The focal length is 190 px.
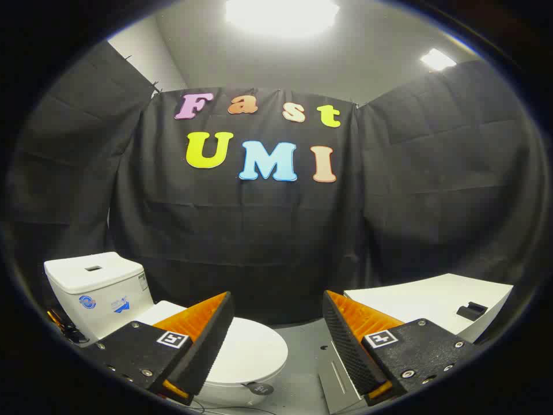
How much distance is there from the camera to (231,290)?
106.4cm

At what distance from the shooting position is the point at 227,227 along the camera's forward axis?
3.637ft

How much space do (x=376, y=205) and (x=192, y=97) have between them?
1.717 metres

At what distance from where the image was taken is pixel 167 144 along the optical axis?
111.0cm

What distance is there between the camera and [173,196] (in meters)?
1.078

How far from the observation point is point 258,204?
1.164 meters

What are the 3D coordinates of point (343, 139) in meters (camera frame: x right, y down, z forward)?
(0.520, -0.619, 1.341)

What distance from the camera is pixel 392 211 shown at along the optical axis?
101.4 centimetres

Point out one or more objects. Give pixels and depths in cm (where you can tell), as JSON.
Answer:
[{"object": "small dark round tag", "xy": [260, 388]}, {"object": "white cabinet", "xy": [434, 303]}, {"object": "floor", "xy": [307, 346], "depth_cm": 84.5}, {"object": "tank", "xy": [97, 289]}, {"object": "toilet lid", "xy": [249, 352], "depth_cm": 33.9}]

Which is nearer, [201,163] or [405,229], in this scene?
[405,229]

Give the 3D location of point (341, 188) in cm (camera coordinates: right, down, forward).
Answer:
(46.4, -15.7, 129.4)

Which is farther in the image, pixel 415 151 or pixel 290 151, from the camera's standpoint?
pixel 290 151

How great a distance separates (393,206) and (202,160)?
1271 mm

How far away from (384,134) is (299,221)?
3.190ft

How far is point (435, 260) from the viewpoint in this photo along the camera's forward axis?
0.699 m

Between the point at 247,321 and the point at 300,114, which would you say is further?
the point at 300,114

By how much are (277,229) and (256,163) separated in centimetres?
50.1

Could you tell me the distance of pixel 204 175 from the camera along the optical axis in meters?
1.137
